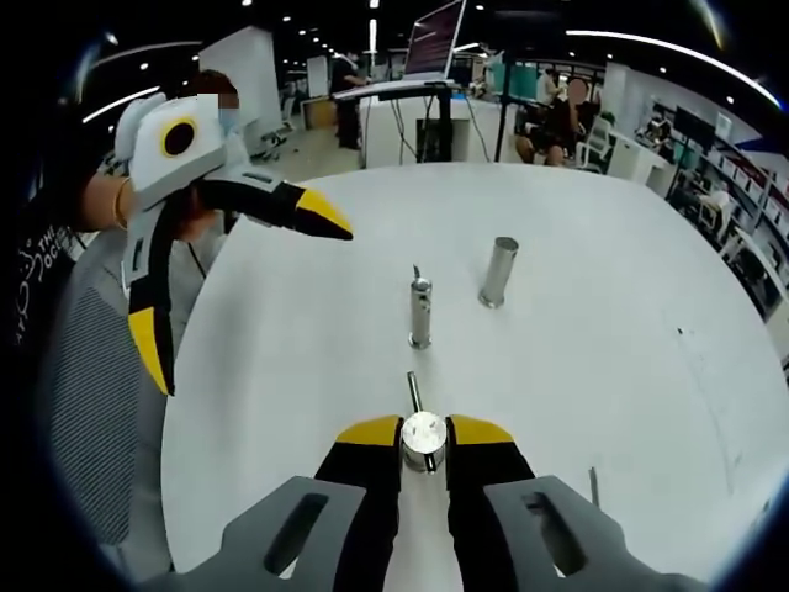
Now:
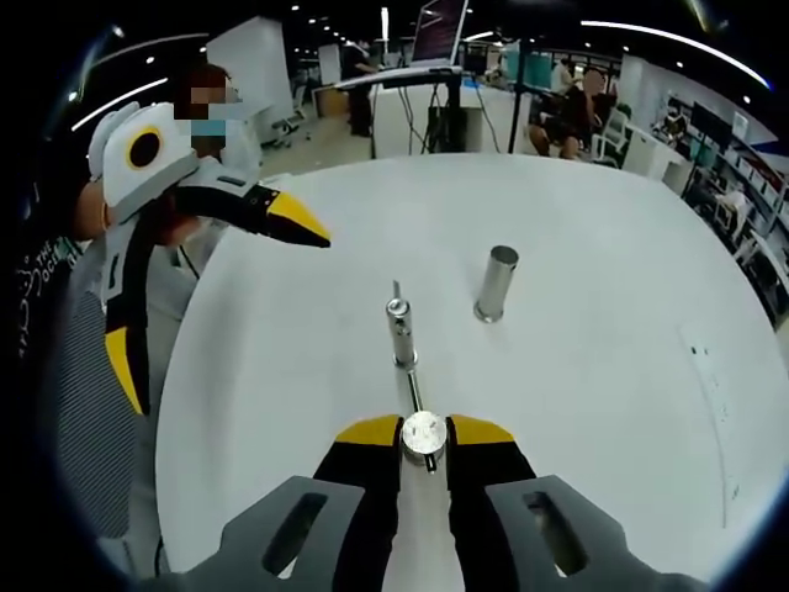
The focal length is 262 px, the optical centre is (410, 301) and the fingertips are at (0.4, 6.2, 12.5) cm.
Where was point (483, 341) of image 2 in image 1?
[487, 325]
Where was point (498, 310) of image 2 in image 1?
[500, 297]
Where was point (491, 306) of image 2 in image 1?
[494, 293]
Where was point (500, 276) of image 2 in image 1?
[502, 263]
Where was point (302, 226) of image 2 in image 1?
[328, 220]
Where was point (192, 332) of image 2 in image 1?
[202, 328]
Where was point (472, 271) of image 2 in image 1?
[474, 264]
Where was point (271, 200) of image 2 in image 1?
[299, 196]
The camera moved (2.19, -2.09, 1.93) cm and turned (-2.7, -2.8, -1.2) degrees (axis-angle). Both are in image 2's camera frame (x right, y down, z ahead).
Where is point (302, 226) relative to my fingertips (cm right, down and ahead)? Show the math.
In image 1: (328, 220)
Lens distortion: too large to triangulate
Estimated depth ≈ 14.3 cm
Right of the camera ≈ -6.5 cm
Down from the camera ≈ -4.5 cm
Offset = (right, down, depth) − fingertips = (-6.5, -4.5, 14.3) − (0.4, 6.2, 12.5) = (-6.9, -10.7, 1.8) cm
Between the fingers? no
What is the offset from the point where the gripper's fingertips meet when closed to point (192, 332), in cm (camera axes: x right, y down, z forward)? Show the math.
In image 1: (202, 328)
Lens distortion: too large to triangulate
Estimated depth ≈ 21.1 cm
Right of the camera ≈ -24.0 cm
Down from the camera ≈ 3.4 cm
Offset = (right, down, depth) − fingertips = (-24.0, 3.4, 21.1) − (0.4, 6.2, 12.5) = (-24.4, -2.8, 8.6) cm
Between the fingers? no
